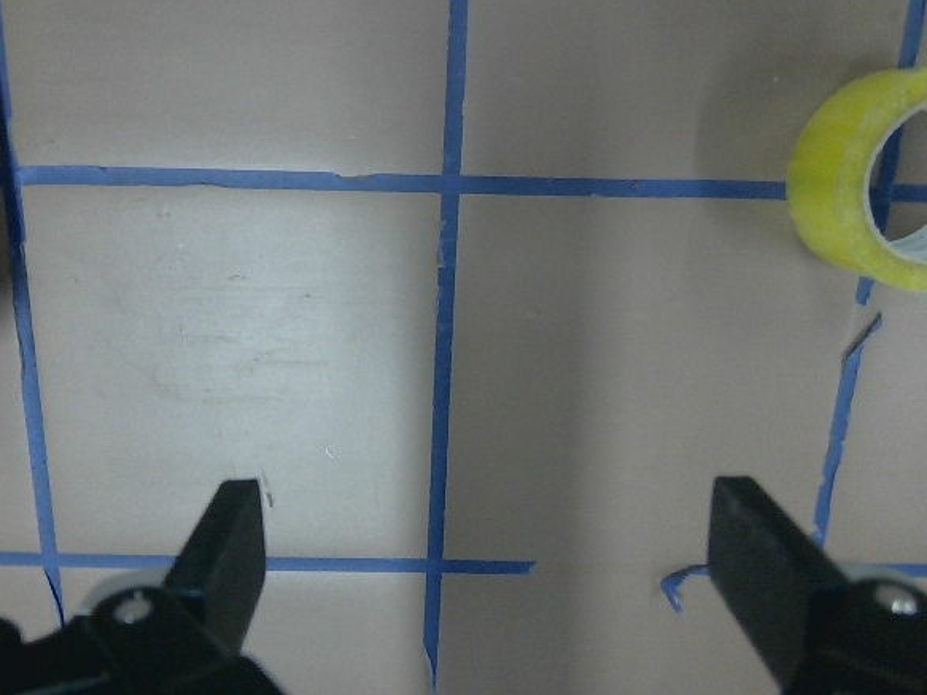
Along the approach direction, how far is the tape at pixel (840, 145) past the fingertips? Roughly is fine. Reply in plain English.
Measured along the approach axis, the fingertips are short of the tape at pixel (840, 145) by 232 mm.
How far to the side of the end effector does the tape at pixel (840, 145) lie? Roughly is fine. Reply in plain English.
The off-center distance of the tape at pixel (840, 145) from the gripper centerline is 185 mm to the right.
